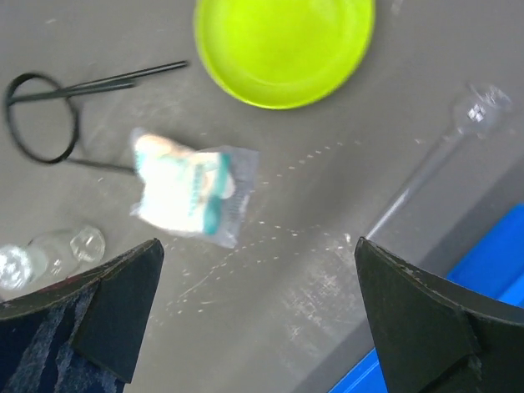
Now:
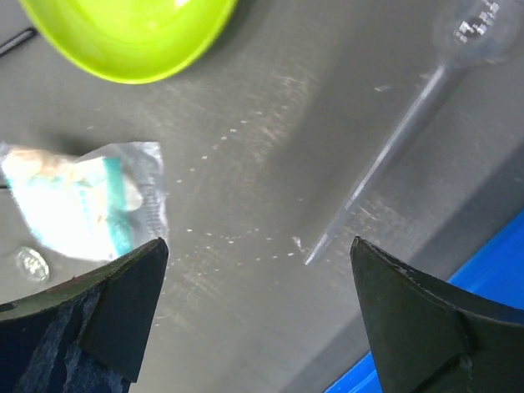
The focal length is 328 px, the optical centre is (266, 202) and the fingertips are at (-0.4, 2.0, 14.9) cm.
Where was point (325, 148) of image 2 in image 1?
[378, 173]
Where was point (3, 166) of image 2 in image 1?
[137, 145]
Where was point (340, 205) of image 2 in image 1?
[383, 212]
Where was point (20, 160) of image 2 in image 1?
[153, 143]
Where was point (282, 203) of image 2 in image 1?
[341, 207]
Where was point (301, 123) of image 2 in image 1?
[364, 155]
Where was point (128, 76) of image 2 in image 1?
[257, 101]
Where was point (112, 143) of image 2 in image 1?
[226, 145]
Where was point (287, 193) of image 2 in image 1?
[346, 201]
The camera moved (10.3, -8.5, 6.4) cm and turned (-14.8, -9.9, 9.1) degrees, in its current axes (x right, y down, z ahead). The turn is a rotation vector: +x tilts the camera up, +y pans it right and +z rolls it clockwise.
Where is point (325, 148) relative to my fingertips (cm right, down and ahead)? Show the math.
Match in image 1: (378, 173)
Lens distortion: small
Corrected for the turn = (378, 173) rotated by (14.8, 9.9, -9.1) degrees = (442, 52)
Disparity in x = 442 - 325 = 117 px
Pixels from centre = 442 - 266 = 176 px
Depth = (focal length * move right - pixels from centre * move ahead) / disparity = (328 * 10.3 - 176 * 6.4) / 117 = (3378.4 - 1126.4) / 117 = 2252 / 117 = 19.2 cm
Right of the camera = (x - centre x) * depth / focal length = (325 - 266) * 19.2 / 328 = 3.5 cm
Down from the camera = (y - centre y) * depth / focal length = (148 - 202) * 19.2 / 328 = -3.2 cm
Offset = (right, down, depth) - fingertips = (3.5, -3.2, 19.2) - (-0.4, 2.0, 14.9) = (3.9, -5.2, 4.3) cm
If I closed now, would that point be between the fingertips? no
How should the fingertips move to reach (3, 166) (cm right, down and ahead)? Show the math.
Match in image 1: (137, 145)
Lens distortion: small
Corrected for the turn = (137, 145) rotated by (14.8, 9.9, -9.1) degrees = (178, 75)
Disparity in x = 178 - 3 = 175 px
Pixels from centre = 178 - 266 = -88 px
Depth = (focal length * move right - pixels from centre * move ahead) / disparity = (328 * 10.3 - (-88) * 6.4) / 175 = (3378.4 - (-563.2)) / 175 = 3941.6 / 175 = 22.5 cm
Right of the camera ~ -18.3 cm
Down from the camera ~ -2.5 cm
Offset = (right, down, depth) - fingertips = (-18.3, -2.5, 22.5) - (-0.4, 2.0, 14.9) = (-17.9, -4.5, 7.6) cm
If I closed now, would that point be between the fingertips? no
